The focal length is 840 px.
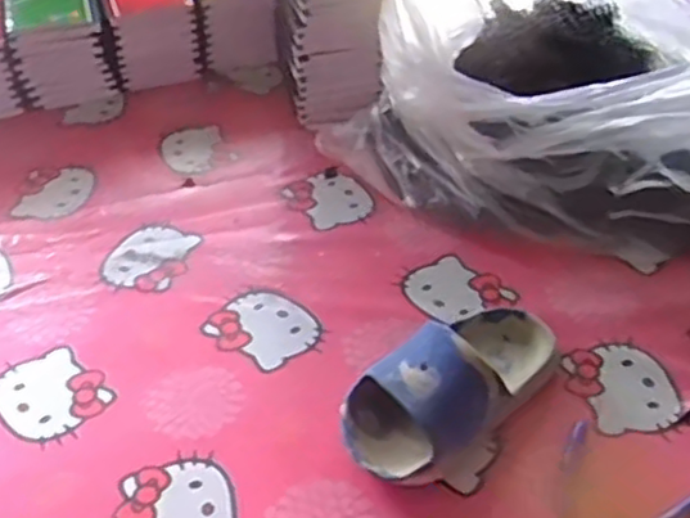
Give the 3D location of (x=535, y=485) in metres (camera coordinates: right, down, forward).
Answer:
(0.121, 0.144, 0.554)

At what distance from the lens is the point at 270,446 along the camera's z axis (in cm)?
57.5

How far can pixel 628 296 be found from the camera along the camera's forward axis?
0.690m

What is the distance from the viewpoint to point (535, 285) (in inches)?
26.84

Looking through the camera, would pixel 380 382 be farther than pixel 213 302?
No

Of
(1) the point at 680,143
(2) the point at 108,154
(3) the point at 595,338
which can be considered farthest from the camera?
(2) the point at 108,154

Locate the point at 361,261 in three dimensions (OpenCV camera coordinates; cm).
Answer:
(1.4, 0.2, 71.0)

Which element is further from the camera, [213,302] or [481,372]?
[213,302]

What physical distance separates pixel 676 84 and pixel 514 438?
0.333 metres

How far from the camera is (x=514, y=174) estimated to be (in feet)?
2.334

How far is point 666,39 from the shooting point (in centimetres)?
83.7

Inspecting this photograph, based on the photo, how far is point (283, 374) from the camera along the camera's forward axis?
623mm

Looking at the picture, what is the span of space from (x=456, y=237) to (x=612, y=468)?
232mm

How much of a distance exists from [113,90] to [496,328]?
497 millimetres

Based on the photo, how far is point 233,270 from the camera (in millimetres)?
703

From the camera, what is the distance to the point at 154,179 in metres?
0.797

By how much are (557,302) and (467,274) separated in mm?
74

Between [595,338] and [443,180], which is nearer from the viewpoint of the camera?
[595,338]

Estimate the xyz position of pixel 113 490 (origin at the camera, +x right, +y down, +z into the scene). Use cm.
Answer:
(-15.0, 15.0, 55.0)

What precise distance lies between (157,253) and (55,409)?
17.1 cm

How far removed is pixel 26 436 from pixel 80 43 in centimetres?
45.1

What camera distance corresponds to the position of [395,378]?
1.853 feet

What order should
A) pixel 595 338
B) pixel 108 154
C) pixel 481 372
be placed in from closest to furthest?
1. pixel 481 372
2. pixel 595 338
3. pixel 108 154
